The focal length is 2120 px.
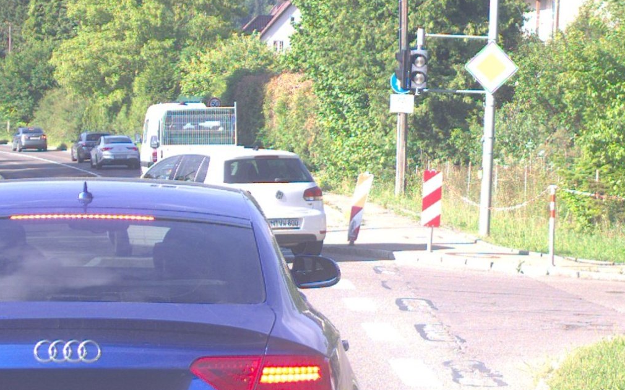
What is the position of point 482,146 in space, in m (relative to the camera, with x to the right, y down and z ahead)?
(4.06, -1.17, 50.71)

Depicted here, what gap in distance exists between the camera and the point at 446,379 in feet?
45.9

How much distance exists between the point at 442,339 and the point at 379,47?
38.4 m

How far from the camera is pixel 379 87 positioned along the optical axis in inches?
2263

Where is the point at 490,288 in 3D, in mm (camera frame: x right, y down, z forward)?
(1968, 1031, 23452)

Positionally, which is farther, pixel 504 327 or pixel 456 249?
pixel 456 249

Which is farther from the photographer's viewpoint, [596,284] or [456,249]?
[456,249]

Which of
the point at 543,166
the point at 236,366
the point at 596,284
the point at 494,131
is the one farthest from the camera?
the point at 494,131

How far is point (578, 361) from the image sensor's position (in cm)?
1451

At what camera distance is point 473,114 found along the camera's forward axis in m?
55.3

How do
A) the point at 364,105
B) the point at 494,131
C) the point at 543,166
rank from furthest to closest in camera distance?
1. the point at 364,105
2. the point at 494,131
3. the point at 543,166

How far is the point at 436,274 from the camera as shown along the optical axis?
2605 centimetres

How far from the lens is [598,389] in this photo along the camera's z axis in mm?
12541

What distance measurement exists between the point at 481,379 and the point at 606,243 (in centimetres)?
1797

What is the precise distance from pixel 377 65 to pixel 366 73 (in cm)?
104

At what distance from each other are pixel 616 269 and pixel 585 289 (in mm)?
2679

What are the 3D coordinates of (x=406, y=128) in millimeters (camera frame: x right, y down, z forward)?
(2558, -1821, 57911)

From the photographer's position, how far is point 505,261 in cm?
2734

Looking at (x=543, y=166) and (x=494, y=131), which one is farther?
(x=494, y=131)

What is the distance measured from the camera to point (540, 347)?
54.3ft

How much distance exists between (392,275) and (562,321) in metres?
5.54

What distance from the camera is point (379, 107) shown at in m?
57.9

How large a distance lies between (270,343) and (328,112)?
2520 inches
